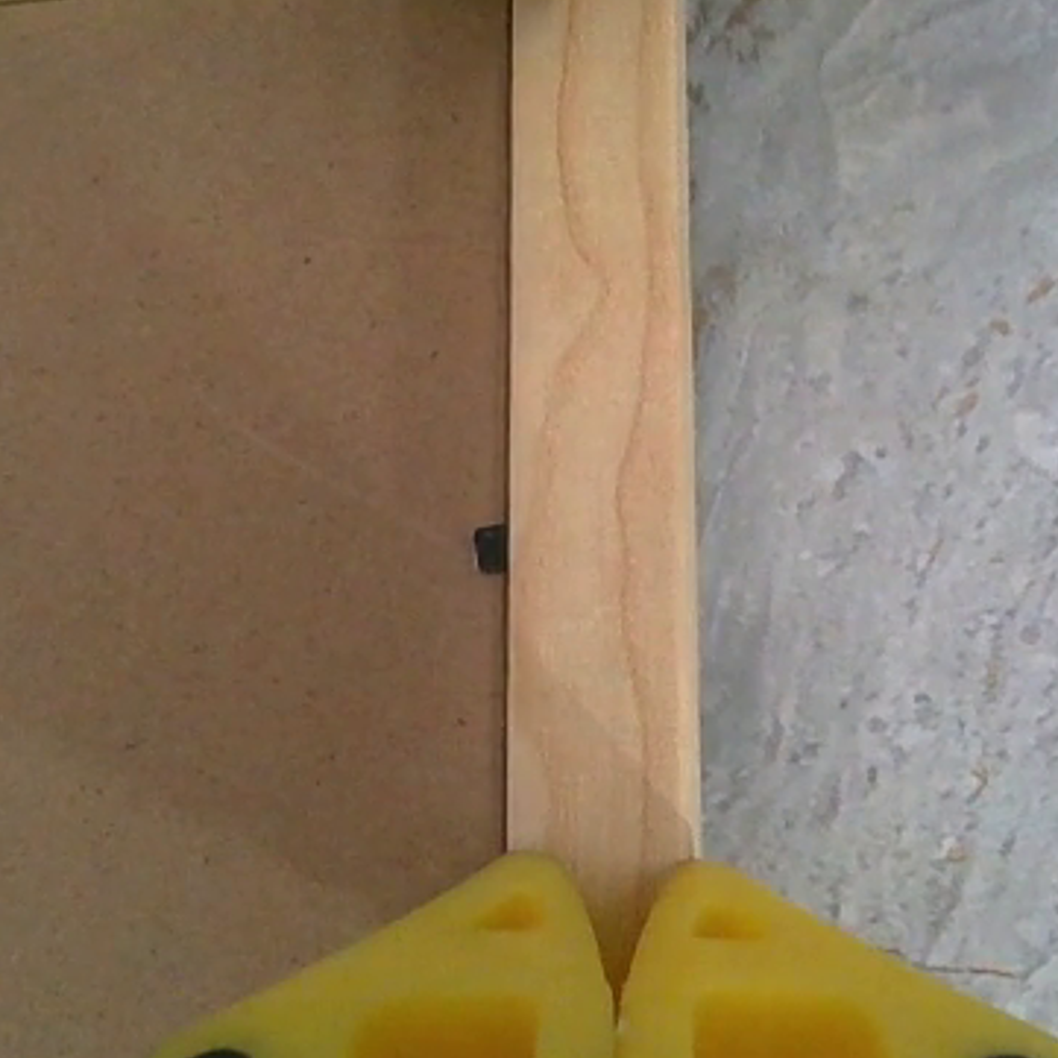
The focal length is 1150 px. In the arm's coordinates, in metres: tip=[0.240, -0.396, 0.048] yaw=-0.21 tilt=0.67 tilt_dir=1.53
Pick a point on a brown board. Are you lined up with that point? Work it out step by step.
Brown board: at (77, 320)
Spot straight below the gripper: (650, 897)
Offset right in the picture ~ -0.057 m
Offset up in the picture ~ 0.059 m
Picture right, in the arm's axes = (cos(yaw), sin(yaw)) = (cos(-0.21), sin(-0.21)) = (0.978, -0.208)
Picture up, in the arm's axes = (-sin(yaw), cos(yaw)) = (0.208, 0.978)
Move = offset right * picture right + offset up * picture up = -0.057 * (0.978, -0.208) + 0.059 * (0.208, 0.978) = (-0.043, 0.070) m
Target = tip + move = (0.240, -0.396) + (-0.043, 0.070) = (0.197, -0.326) m
Distance to move = sqrt((-0.043)**2 + 0.070**2) = 0.082 m
Lined up (within 0.02 m)? 0.082 >= 0.02, so no
